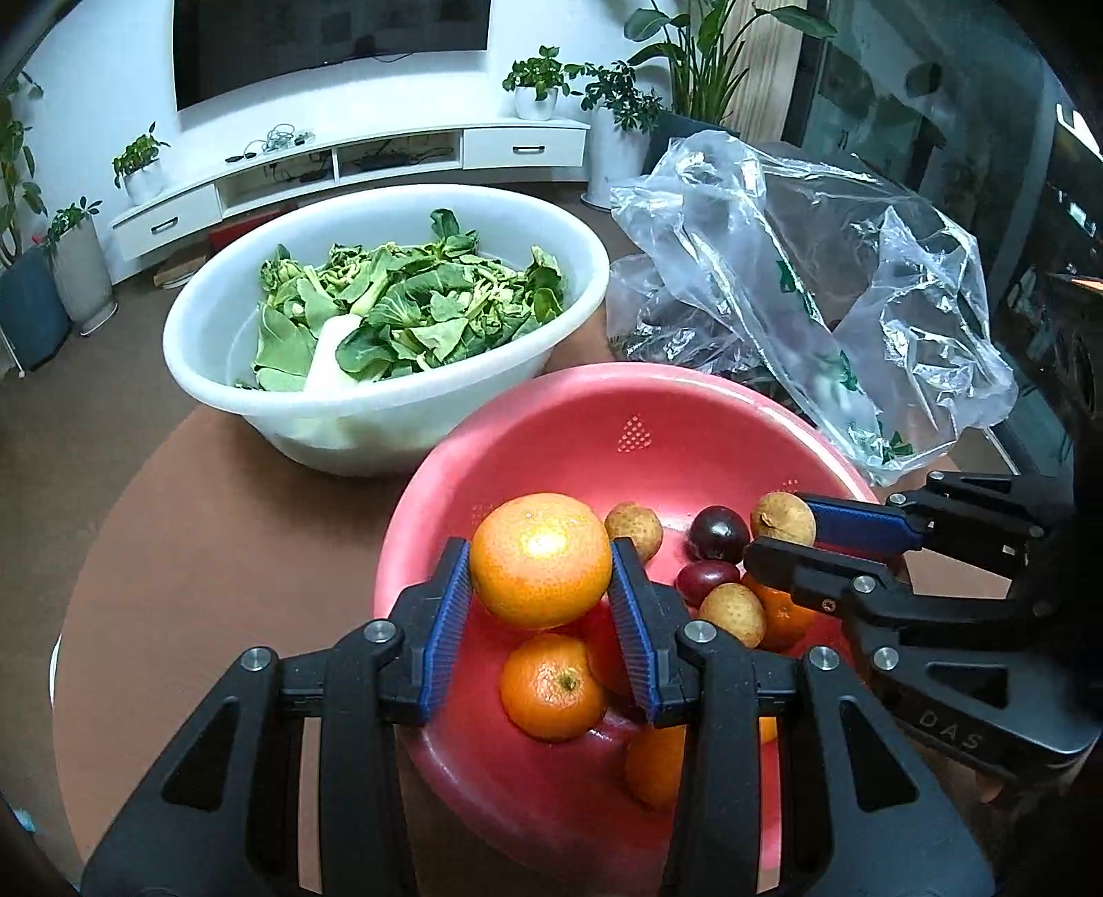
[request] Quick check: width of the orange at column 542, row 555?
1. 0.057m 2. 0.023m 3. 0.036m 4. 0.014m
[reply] 3. 0.036m
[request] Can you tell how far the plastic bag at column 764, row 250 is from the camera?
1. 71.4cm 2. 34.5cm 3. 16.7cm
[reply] 3. 16.7cm
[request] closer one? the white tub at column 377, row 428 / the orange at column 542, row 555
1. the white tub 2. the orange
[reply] 2. the orange
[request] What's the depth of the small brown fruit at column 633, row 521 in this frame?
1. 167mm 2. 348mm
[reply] 1. 167mm
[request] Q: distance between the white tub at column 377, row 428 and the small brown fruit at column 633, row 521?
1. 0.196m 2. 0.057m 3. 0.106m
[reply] 3. 0.106m
